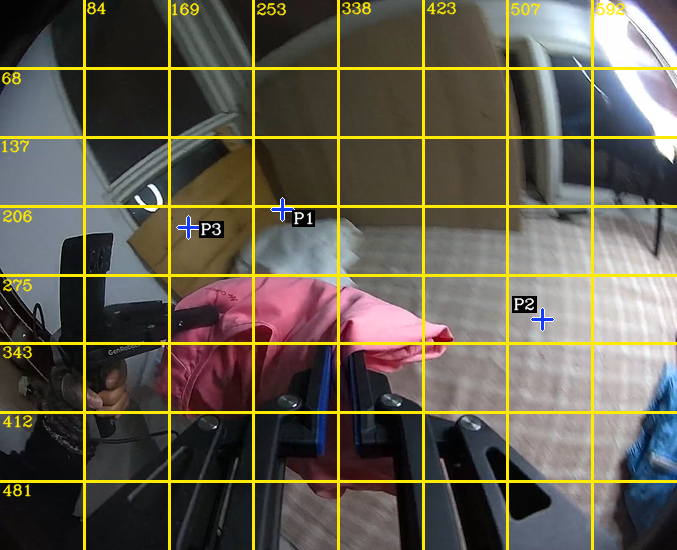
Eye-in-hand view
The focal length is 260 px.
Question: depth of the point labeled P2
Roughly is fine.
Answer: 28 centimeters

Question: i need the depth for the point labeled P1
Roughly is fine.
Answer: 70 centimeters

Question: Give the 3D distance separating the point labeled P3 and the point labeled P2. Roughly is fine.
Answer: 71 centimeters

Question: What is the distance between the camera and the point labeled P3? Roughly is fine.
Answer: 54 centimeters

